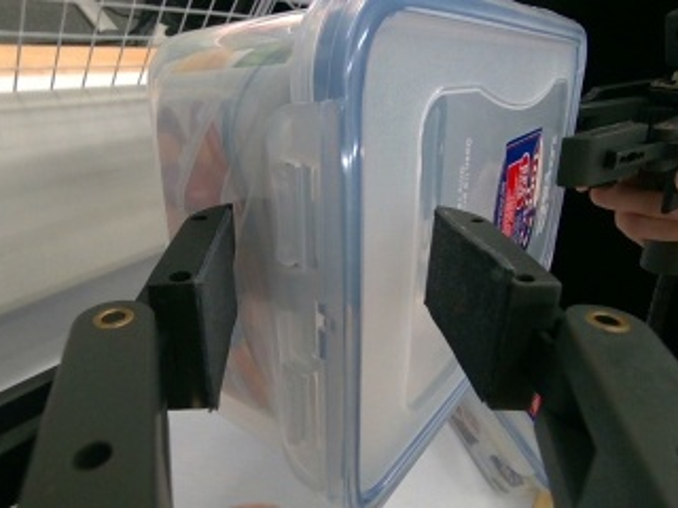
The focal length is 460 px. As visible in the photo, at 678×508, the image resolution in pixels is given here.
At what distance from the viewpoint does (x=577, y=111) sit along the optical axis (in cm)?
24.8

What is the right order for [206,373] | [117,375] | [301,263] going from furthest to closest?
[301,263] > [206,373] > [117,375]

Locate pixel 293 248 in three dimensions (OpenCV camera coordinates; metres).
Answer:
(-0.010, -0.001, 0.103)

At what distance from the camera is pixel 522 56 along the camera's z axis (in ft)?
0.60

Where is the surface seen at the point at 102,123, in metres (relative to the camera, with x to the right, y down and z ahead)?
(-0.182, -0.100, 0.340)

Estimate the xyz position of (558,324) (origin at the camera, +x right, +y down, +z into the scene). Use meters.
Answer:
(0.037, 0.012, 0.081)

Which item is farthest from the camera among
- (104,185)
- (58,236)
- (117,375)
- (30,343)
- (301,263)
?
(104,185)

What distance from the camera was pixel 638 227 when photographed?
27.8cm

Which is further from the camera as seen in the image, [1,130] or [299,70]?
[1,130]

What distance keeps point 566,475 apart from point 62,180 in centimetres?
31.7

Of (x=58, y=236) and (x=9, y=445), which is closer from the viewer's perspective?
(x=9, y=445)

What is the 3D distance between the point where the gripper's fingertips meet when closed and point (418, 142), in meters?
0.04

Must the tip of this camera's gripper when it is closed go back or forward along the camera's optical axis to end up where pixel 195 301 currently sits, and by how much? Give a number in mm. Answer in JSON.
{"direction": "back", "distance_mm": 31}

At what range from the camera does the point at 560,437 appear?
0.07 metres

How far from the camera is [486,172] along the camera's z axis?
0.18 m

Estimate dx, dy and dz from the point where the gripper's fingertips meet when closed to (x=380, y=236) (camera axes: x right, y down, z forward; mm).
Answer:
(14, 0, 6)

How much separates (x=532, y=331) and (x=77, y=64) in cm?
38.9

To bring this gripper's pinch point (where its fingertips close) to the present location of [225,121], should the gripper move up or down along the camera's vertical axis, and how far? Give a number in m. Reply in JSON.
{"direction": "up", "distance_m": 0.029}

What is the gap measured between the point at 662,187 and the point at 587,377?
240 mm

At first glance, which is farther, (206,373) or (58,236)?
(58,236)

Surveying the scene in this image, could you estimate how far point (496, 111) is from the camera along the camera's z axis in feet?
0.58

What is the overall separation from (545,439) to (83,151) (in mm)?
336

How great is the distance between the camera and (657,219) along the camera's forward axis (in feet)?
0.88

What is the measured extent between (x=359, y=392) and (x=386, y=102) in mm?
67

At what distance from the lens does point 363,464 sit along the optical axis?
136mm

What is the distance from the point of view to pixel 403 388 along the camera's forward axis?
0.512 ft

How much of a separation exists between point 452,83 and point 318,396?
0.10m
